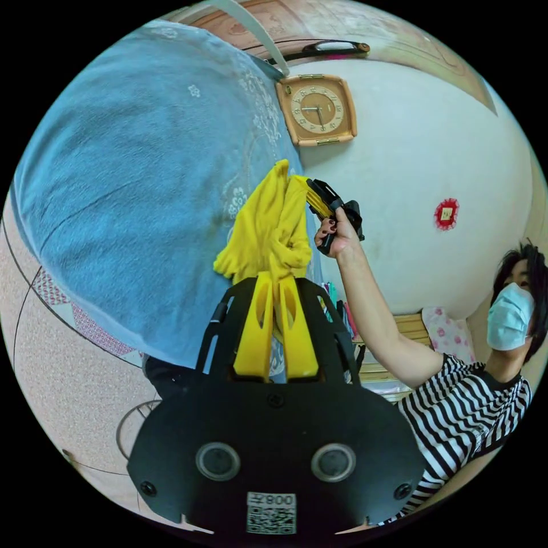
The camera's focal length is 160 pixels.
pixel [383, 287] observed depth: 86.0 inches.
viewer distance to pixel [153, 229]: 5.3 inches.
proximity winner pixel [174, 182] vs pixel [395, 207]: Pixel [174, 182].
